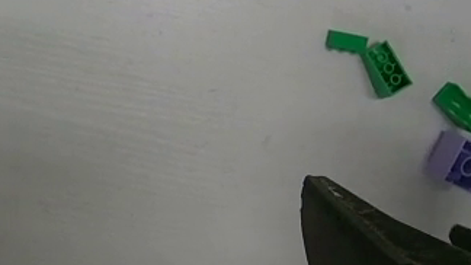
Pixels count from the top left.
Left or right of the gripper: the small green brick at pixel (340,41)? Answer in JSON.
=> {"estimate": "right"}
whats the distance to the small green lego at pixel (467,114) from the gripper fingers
Measure in inches. Answer in JSON.
=> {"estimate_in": 12.1}
How far should the end effector advance along its axis to be level with the small green brick at pixel (340,41) (inches)? Answer in JSON.
=> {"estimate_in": 7.0}
